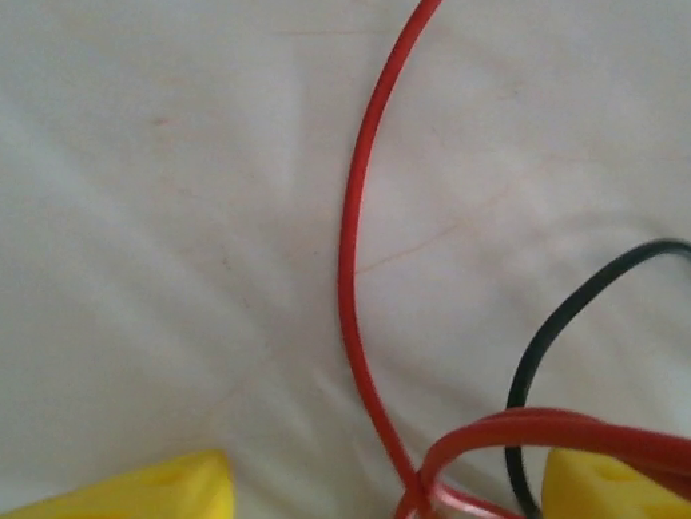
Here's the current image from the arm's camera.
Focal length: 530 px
| the spot at column 151, row 95 camera depth | 9.8 cm. |
| camera range to the spot at column 169, row 328 | 9.5 cm. |
| sensor-to-spot at column 409, row 484 distance | 9.7 cm. |
| the spot at column 243, row 203 distance to camera | 9.9 cm. |
| true distance the spot at column 429, row 102 to the spot at column 280, row 198 | 3.6 cm. |
| distance from camera to the spot at column 24, row 294 | 9.2 cm. |
| the spot at column 280, row 198 camera range | 10.0 cm. |
| the spot at column 429, row 102 depth from viewpoint | 10.6 cm. |
